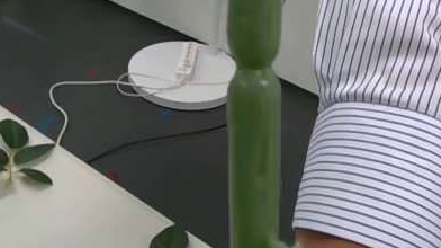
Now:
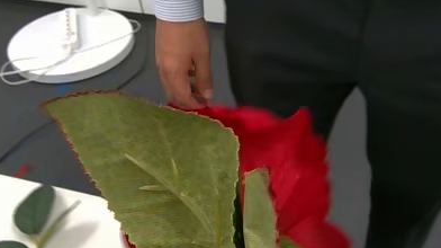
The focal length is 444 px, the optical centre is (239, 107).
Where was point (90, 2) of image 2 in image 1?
[212, 42]
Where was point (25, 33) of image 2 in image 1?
[148, 51]
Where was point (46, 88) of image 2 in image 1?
[151, 107]
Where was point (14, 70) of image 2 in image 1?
[129, 82]
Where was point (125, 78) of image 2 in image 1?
[222, 121]
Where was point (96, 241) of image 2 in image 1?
out of view
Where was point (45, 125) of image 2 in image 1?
[140, 141]
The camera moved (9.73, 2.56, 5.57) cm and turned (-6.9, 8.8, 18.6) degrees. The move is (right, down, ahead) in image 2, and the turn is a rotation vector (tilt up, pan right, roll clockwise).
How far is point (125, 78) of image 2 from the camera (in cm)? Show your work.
Match in image 1: (222, 121)
Lens distortion: small
Without the rotation = (222, 121) rotated by (6.9, -8.8, -18.6) degrees = (151, 84)
Disparity in x = 151 - 125 = 26 px
Pixels from centre = 151 - 239 = -88 px
Depth = (focal length · move right - pixels from centre · move ahead) / disparity = (444 · 9.73 - (-88) · 5.57) / 26 = (4320.12 - (-490.16)) / 26 = 4810.28 / 26 = 185.0 cm
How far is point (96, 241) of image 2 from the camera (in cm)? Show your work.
Match in image 1: out of view, so can't triangulate
Estimated depth ≈ 43.2 cm
